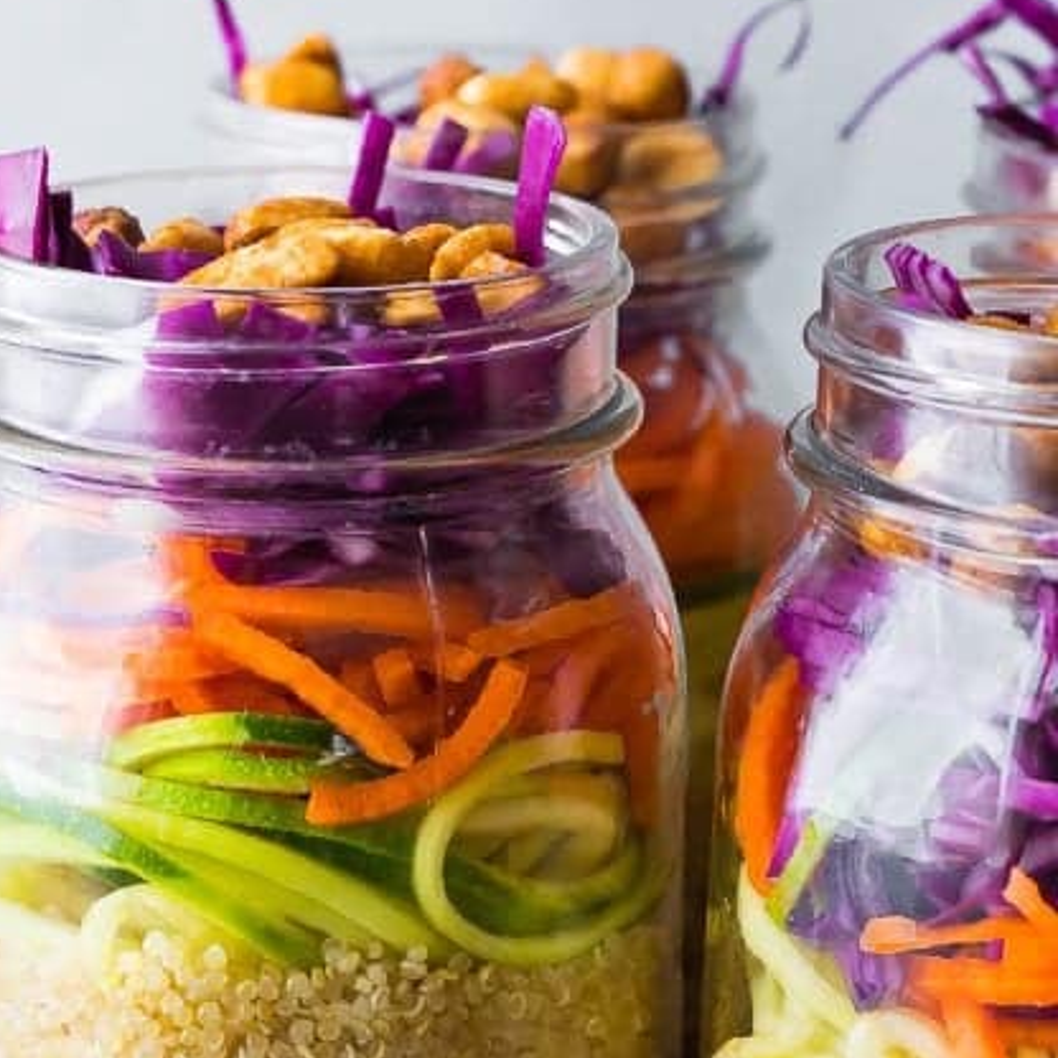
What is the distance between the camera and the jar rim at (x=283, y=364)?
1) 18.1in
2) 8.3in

1

